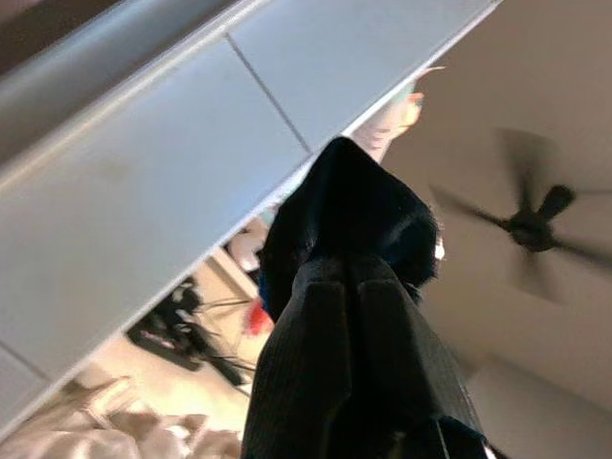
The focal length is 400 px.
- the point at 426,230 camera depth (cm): 11.2
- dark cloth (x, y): 349,212
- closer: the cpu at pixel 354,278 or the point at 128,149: Not in view.
